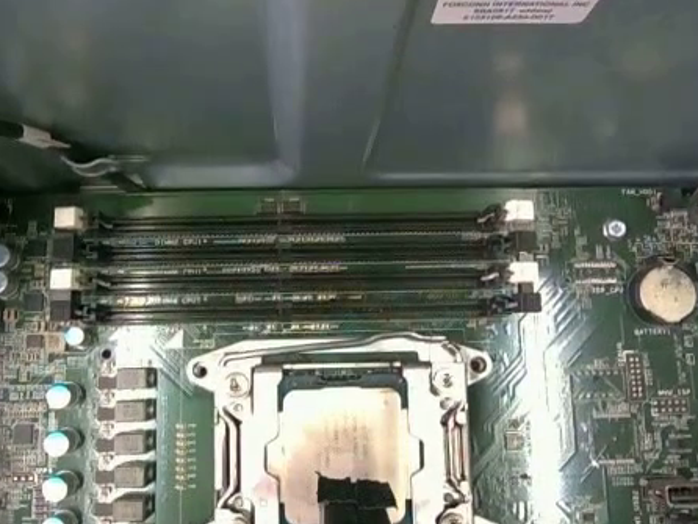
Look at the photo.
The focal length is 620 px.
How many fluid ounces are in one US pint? 16 fluid ounces
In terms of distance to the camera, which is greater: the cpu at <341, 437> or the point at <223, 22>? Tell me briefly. Probably the cpu at <341, 437>.
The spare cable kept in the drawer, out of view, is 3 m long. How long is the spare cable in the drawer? The spare cable is 3 m long.
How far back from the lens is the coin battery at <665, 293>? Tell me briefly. 21.9 cm.
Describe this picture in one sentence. A green computer circuit board sits beside a dark metal panel, with a processor held in a metal frame, a row of long dark slots with black and white end clips, and a round silver battery on the right.
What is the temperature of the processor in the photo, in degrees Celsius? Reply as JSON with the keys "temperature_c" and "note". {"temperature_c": null, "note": "The temperature can't be told from a photo."}
